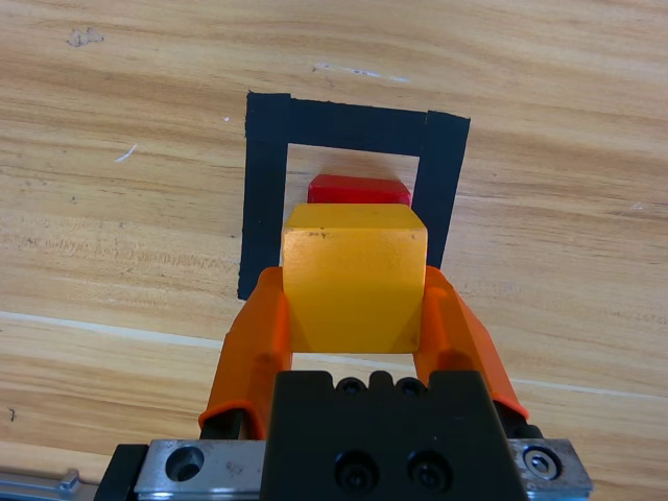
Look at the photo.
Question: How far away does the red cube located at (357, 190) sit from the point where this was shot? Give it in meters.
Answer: 0.169

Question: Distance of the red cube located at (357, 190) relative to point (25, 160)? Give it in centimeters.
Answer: 16.8

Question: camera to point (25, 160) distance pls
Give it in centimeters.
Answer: 20.2

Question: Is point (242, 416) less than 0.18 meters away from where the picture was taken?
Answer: yes

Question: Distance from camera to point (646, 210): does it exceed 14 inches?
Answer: no

